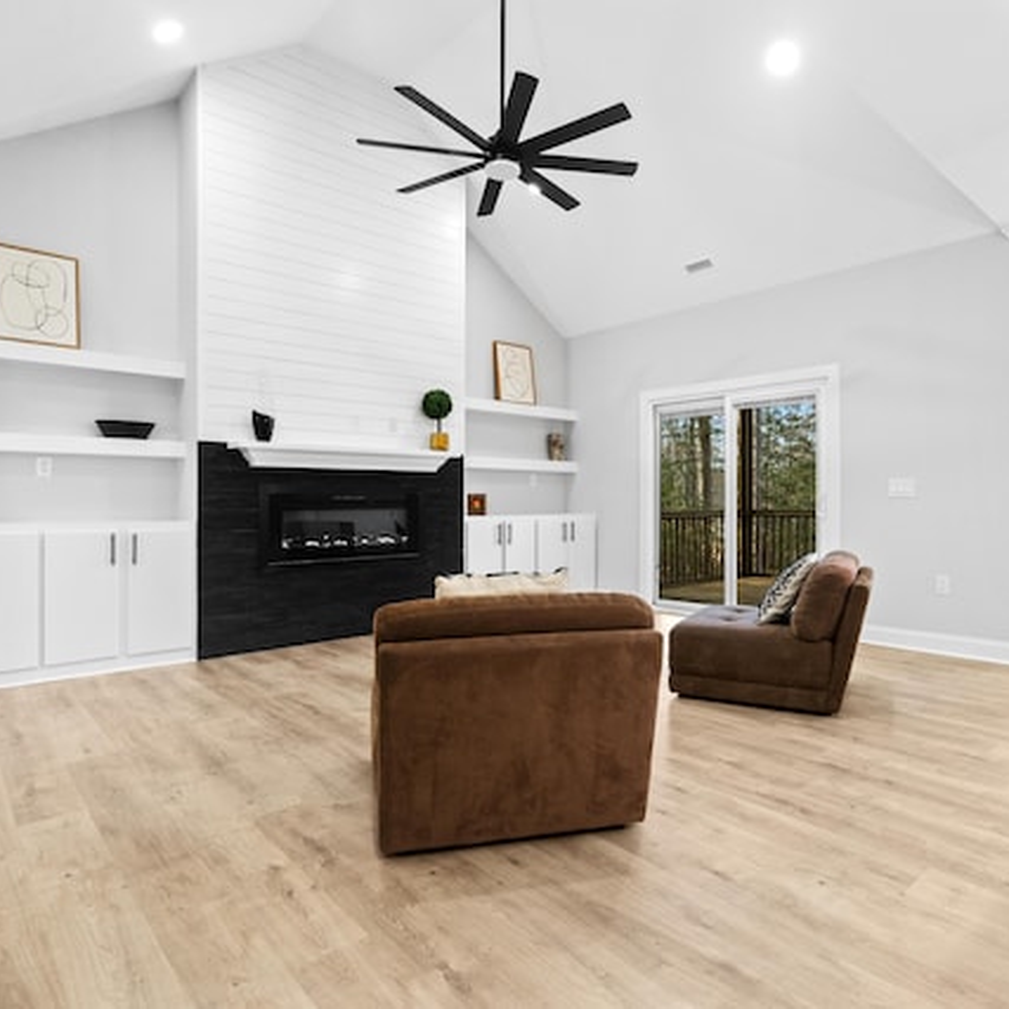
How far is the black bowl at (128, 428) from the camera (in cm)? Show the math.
Endpoints: (94, 424), (155, 428)
Physical size ≈ 39.9 cm
Size in the image = sqrt((155 - 94)^2 + (428 - 424)^2) = 61 px
Focal length ≈ 750 px
Distance = focal length * physical size / size in the image = 750 * 39.9 / 61 = 490.6 cm
